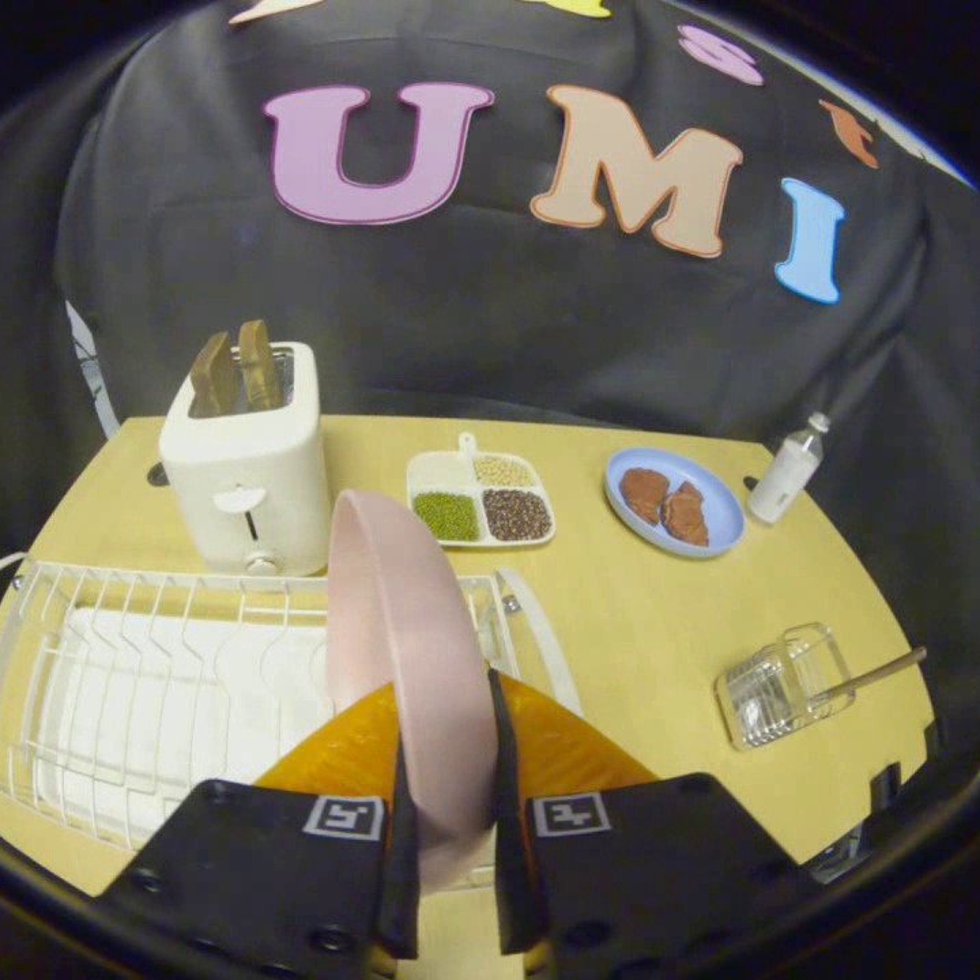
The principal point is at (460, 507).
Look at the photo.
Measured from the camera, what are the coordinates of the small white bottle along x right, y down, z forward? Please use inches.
(18.6, -1.8, 20.6)

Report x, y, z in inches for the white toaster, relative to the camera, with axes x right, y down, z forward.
(-6.0, -1.5, 11.6)

